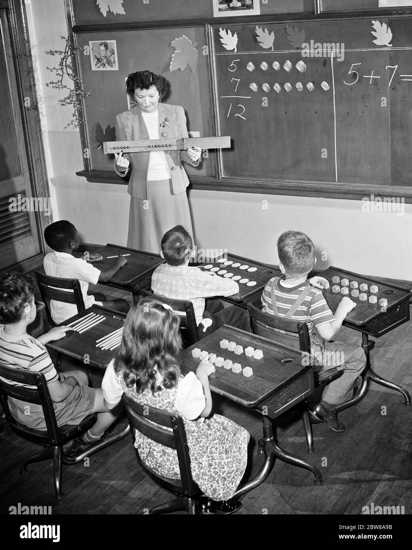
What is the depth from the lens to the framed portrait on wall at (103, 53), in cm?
573.0
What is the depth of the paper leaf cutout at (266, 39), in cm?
486.3
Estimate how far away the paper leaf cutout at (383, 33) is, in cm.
437.1
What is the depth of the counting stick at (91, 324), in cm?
337.7
